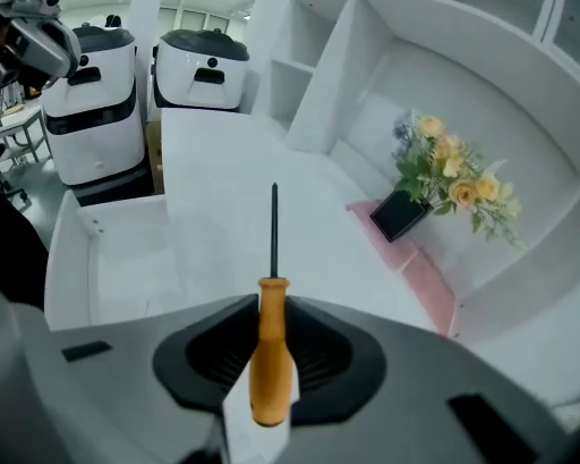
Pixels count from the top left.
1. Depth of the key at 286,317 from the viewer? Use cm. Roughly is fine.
I don't see any key in this image.
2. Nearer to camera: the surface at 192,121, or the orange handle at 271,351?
The orange handle at 271,351 is closer.
